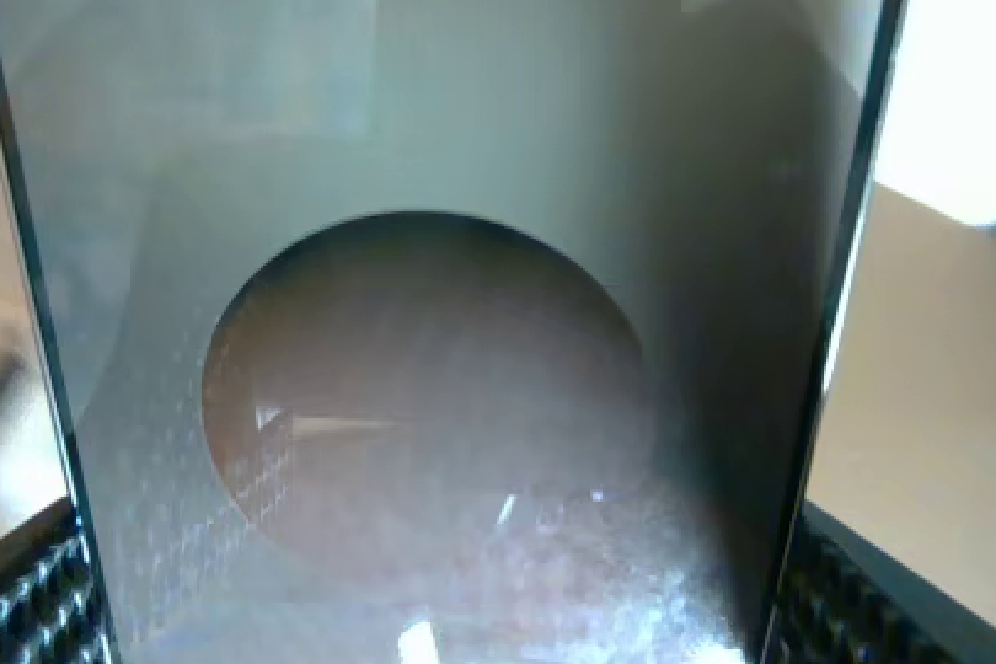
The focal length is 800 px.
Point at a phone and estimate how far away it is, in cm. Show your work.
Location: (436, 114)
Opposite edges: (25, 280), (847, 280)
Size in pixels = 847 - 25 = 822 px
True size ≈ 8.0 cm
Depth = focal length * true size / size in pixels = 800 * 8.0 / 822 = 7.8 cm
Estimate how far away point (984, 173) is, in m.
0.850
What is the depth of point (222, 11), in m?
0.070
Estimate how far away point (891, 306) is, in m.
0.933
